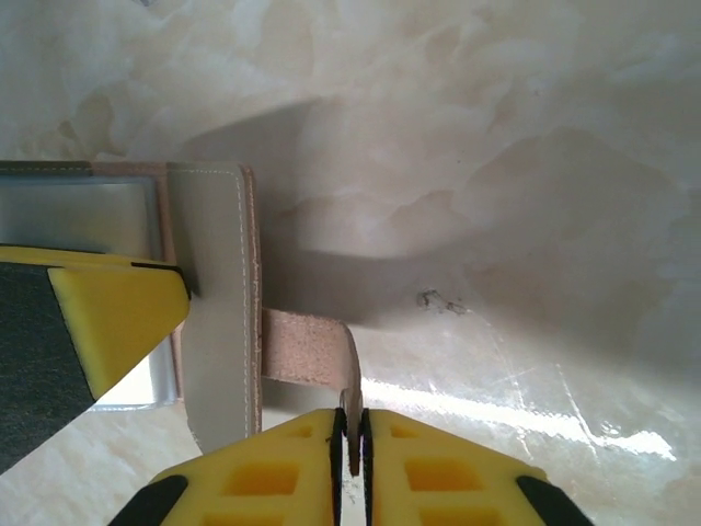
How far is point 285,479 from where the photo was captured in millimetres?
68

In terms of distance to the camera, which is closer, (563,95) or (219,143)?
(563,95)

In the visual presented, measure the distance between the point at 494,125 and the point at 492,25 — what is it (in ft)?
0.08

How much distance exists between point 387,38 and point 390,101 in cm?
1.6

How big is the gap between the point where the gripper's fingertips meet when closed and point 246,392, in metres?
0.04

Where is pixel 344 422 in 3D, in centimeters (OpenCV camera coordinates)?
(-0.1, 3.2, 9.0)

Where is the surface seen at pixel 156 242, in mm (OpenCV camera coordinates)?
(-67, -9, 149)

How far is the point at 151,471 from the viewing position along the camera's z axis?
0.21 metres

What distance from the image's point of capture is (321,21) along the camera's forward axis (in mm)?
123

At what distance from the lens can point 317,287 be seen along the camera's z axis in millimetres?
142

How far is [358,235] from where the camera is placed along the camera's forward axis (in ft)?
0.43

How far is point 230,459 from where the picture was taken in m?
0.07

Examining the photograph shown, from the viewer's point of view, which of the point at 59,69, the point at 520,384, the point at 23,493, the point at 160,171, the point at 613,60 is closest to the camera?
the point at 613,60

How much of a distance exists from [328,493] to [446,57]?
0.335 feet

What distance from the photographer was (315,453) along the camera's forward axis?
0.07 meters

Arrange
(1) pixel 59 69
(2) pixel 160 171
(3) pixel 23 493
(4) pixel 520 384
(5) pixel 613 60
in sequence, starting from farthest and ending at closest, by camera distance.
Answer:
(3) pixel 23 493, (1) pixel 59 69, (2) pixel 160 171, (4) pixel 520 384, (5) pixel 613 60

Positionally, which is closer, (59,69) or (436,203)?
(436,203)

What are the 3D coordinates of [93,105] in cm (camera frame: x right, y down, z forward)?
(-10.7, -6.7, 17.8)

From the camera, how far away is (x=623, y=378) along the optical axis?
0.10 meters

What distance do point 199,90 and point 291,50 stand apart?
0.04m

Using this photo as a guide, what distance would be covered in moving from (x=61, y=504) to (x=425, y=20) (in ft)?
1.08

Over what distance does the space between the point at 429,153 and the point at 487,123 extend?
0.65 inches

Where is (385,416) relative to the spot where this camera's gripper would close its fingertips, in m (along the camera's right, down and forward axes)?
(0.006, -0.006, -0.009)

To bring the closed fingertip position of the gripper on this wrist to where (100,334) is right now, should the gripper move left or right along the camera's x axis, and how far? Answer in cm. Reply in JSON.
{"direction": "left", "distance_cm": 6.4}

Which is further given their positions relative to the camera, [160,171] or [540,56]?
[160,171]

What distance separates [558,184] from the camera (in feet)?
0.34

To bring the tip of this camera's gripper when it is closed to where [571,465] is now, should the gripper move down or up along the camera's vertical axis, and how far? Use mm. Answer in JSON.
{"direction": "down", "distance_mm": 18}
